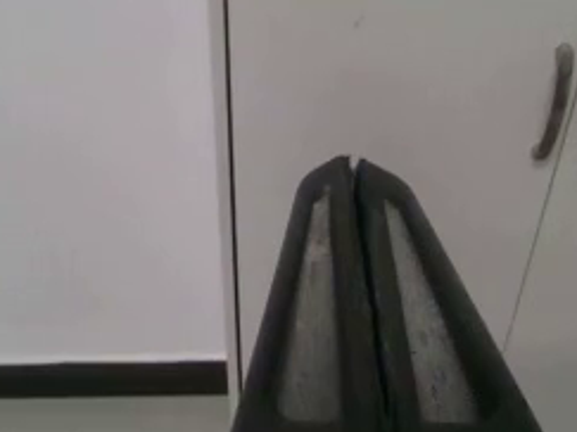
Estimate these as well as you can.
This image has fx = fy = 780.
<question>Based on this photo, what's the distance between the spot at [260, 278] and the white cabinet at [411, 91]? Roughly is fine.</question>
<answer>20 cm</answer>
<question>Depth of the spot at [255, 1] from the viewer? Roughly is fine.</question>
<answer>48 cm</answer>
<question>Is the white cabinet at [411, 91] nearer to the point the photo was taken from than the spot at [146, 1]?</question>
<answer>yes</answer>
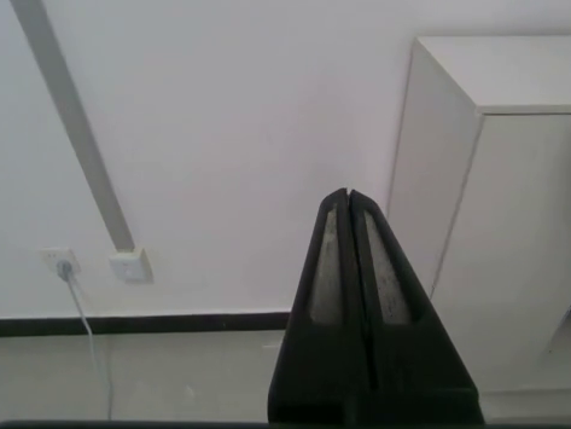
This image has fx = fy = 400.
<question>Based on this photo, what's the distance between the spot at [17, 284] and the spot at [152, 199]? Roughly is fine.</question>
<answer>45 cm</answer>
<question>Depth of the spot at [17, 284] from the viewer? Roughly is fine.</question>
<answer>99 cm</answer>
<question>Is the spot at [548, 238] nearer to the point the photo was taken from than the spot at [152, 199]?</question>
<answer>yes</answer>
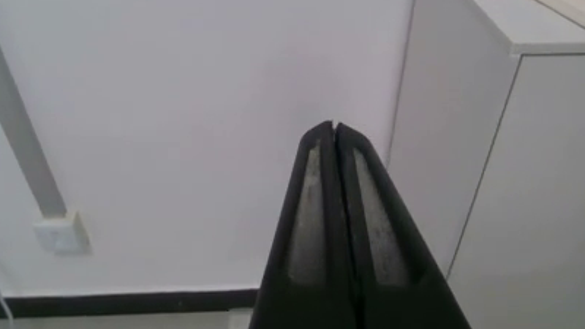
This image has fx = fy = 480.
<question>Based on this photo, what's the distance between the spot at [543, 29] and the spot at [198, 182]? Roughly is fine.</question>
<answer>58 cm</answer>
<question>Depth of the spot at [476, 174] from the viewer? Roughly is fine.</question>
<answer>45 cm</answer>
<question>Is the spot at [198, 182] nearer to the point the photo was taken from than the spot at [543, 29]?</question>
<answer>no</answer>
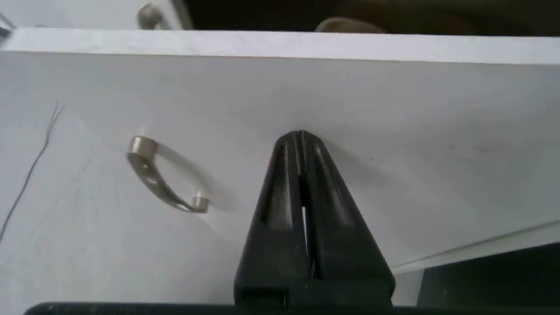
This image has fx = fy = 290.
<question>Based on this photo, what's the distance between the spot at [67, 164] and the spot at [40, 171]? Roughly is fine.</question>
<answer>10 cm</answer>
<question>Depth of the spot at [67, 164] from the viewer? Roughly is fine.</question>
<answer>104 cm</answer>
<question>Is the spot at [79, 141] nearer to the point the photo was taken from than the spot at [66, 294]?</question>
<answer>no</answer>
